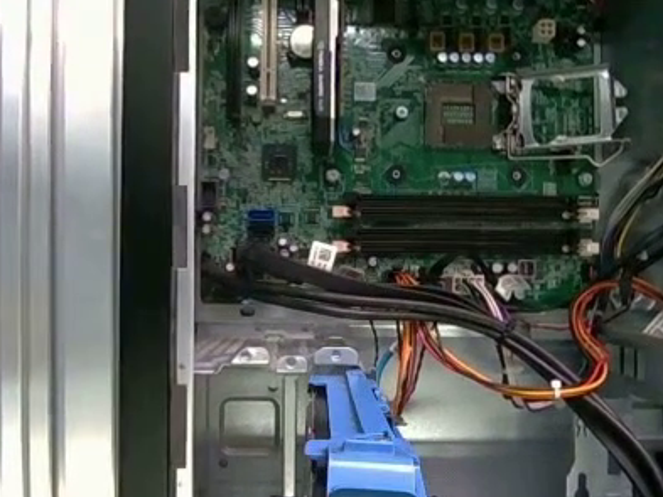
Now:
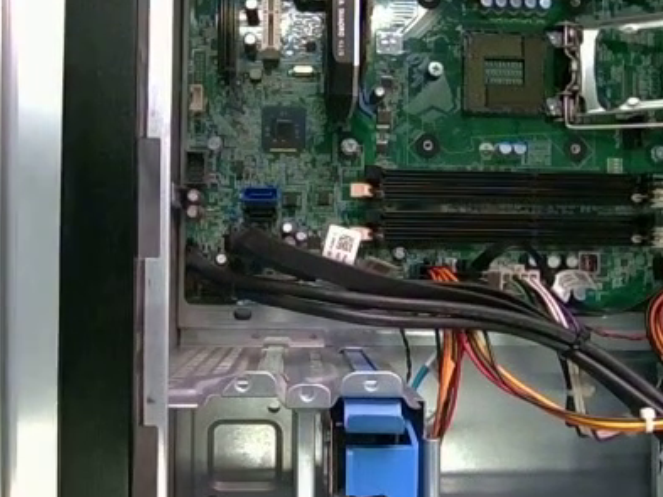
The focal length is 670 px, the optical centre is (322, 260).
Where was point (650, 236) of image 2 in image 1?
[575, 247]
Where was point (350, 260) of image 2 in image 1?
[328, 268]
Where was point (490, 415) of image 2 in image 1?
[450, 394]
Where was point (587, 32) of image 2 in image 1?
[525, 81]
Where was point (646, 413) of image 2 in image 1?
[555, 383]
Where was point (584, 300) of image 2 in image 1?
[523, 299]
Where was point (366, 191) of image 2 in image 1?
[345, 212]
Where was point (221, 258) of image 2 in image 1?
[230, 266]
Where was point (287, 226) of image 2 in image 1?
[282, 240]
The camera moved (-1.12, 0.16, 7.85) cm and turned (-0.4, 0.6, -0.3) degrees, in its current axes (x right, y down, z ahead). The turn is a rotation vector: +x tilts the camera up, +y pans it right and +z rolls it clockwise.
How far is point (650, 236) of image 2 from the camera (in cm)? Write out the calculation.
In image 1: (575, 247)
Lens distortion: small
Corrected for the turn = (575, 247) rotated by (0.4, -0.6, 0.3) degrees = (567, 244)
Disparity in x = 567 - 650 = -83 px
Pixels from centre = 567 - 322 = 245 px
Depth = (focal length * move right - pixels from centre * move ahead) / disparity = (670 * (-1.12) - 245 * 7.85) / (-83) = (-750.4 - 1923.25) / (-83) = -2673.65 / (-83) = 32.2 cm
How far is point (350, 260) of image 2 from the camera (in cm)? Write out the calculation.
In image 1: (328, 268)
Lens distortion: small
Corrected for the turn = (328, 268) rotated by (0.4, -0.6, 0.3) degrees = (321, 263)
Disparity in x = 321 - 350 = -29 px
Pixels from centre = 321 - 322 = -1 px
Depth = (focal length * move right - pixels from centre * move ahead) / disparity = (670 * (-1.12) - (-1) * 7.85) / (-29) = (-750.4 - (-7.85)) / (-29) = -742.55 / (-29) = 25.6 cm
